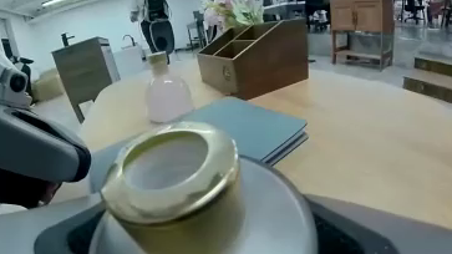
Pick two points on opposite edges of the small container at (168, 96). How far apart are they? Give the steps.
True size ~ 6.0 cm
Edge pixels: (148, 90), (186, 84)
Apparent size = sqrt((186 - 148)**2 + (90 - 84)**2) = 38 px
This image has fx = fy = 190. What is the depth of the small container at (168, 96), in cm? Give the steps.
Depth = focal length * true size / apparent size = 190 * 6.0 / 38 = 30.0 cm
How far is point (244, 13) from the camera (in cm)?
42.0
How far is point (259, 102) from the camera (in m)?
0.295
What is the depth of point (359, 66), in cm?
173.6
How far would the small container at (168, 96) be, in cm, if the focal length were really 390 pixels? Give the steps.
Depth = focal length * true size / apparent size = 390 * 6.0 / 38 = 61.6 cm
